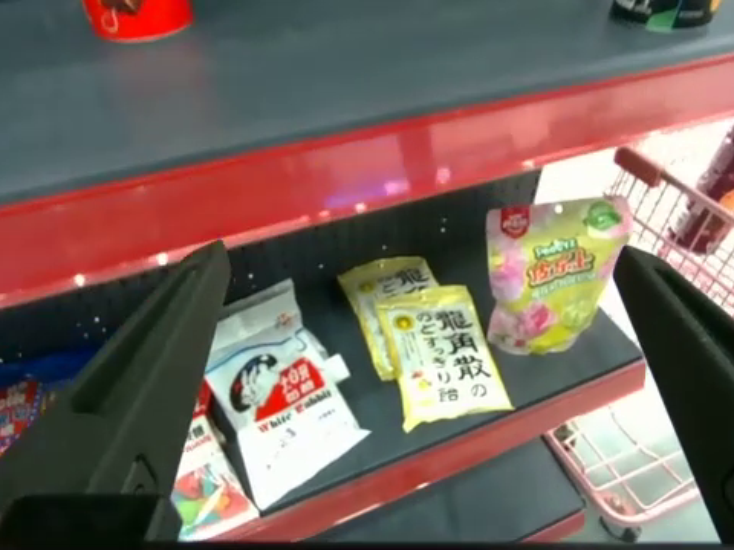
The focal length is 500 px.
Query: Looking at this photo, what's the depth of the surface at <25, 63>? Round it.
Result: Approx. 32 centimeters.
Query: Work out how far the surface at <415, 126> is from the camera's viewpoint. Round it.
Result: Approx. 25 centimeters.
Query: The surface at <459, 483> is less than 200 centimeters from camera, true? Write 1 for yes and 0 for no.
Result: 1
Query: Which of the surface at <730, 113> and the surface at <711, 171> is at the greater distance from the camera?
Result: The surface at <711, 171>.
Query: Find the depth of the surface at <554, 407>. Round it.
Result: Approx. 60 centimeters.
